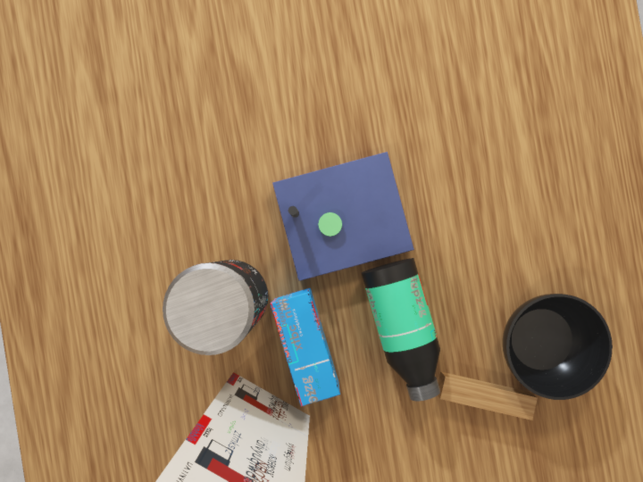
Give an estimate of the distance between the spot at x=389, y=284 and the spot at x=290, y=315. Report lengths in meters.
0.096
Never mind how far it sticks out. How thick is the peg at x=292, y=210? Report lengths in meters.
0.008
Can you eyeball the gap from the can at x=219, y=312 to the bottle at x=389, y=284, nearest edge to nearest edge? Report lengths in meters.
0.094
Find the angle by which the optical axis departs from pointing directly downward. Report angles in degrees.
1
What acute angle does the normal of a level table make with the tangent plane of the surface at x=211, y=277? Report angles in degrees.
90
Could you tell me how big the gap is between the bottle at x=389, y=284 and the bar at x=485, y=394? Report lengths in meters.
0.005
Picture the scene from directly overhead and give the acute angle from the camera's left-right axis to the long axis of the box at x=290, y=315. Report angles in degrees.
73
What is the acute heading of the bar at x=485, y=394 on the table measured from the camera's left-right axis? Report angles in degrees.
13
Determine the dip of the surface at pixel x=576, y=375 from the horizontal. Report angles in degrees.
63
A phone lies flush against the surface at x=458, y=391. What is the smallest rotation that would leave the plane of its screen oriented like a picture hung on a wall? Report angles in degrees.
90
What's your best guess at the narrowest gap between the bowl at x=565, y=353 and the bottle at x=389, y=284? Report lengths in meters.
0.060
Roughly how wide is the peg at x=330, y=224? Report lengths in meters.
0.023
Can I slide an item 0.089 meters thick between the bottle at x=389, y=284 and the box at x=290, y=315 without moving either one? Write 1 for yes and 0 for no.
0
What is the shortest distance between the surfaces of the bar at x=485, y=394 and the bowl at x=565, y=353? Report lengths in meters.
0.009
